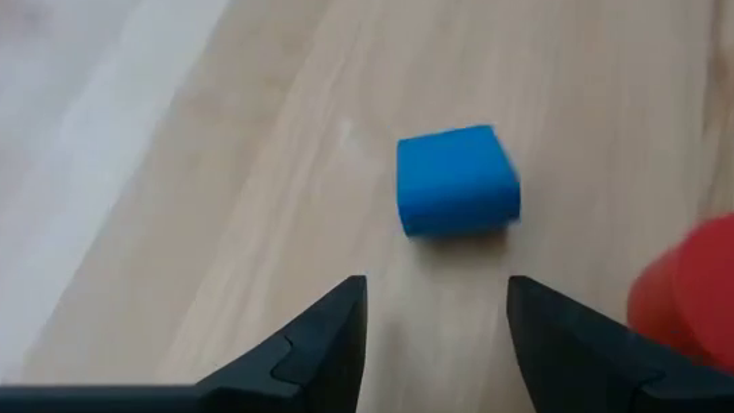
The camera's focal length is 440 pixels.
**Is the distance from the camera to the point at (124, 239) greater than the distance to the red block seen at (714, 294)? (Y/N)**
Y.

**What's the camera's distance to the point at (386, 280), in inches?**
5.1 in.

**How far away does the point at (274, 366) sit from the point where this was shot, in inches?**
2.5 in.

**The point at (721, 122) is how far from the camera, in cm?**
13.0 cm.

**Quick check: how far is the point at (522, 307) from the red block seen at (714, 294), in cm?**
3.9 cm.

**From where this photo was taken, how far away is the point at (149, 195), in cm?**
16.2 cm.

